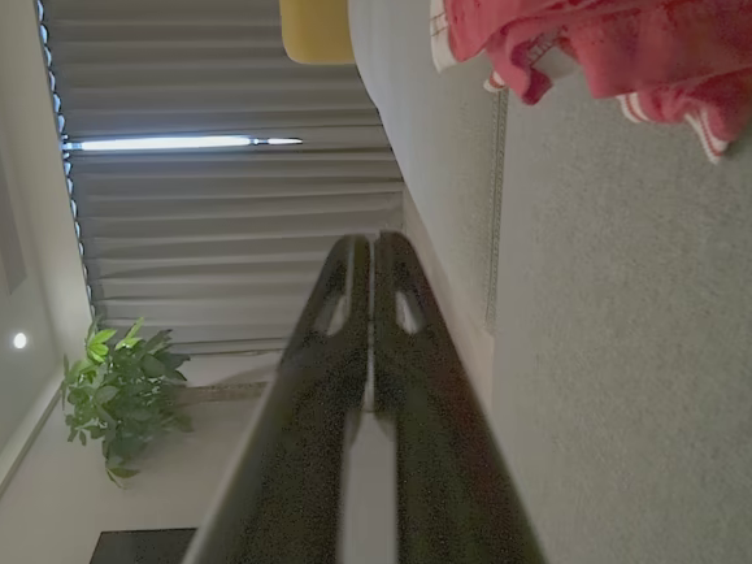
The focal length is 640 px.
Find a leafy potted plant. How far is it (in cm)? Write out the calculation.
Pixel: (125, 380)
Opposite edges: (68, 439), (174, 353)
Span in the image = √((174 − 68)² + (439 − 353)²) = 136 px
Actual span ≈ 68.5 cm
Distance = focal length × actual span ÷ span in the image = 640 × 68.5 ÷ 136 = 322.4 cm
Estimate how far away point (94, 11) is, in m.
3.486
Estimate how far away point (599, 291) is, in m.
0.257
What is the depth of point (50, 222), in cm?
381.2
